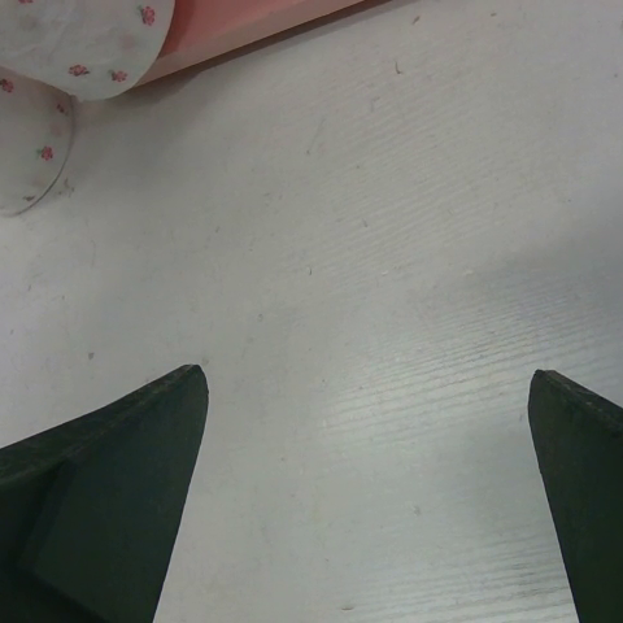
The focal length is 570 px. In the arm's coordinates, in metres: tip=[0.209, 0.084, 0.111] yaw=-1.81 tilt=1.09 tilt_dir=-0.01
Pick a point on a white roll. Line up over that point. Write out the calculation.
White roll: at (81, 44)
Where the gripper would land: (474, 391)
Offset right in the picture ≈ -0.198 m
Offset up in the picture ≈ 0.191 m
Picture right, in the arm's axes = (cos(yaw), sin(yaw)) = (cos(-1.81), sin(-1.81)) = (-0.237, -0.972)
Picture up, in the arm's axes = (-sin(yaw), cos(yaw)) = (0.972, -0.237)
Move = offset right * picture right + offset up * picture up = -0.198 * (-0.237, -0.972) + 0.191 * (0.972, -0.237) = (0.233, 0.147) m
Target = tip + move = (0.209, 0.084) + (0.233, 0.147) = (0.442, 0.231) m
Distance to move = sqrt(0.233^2 + 0.147^2) = 0.275 m
Lined up before moving (within 0.02 m)? 0.275 >= 0.02, so no
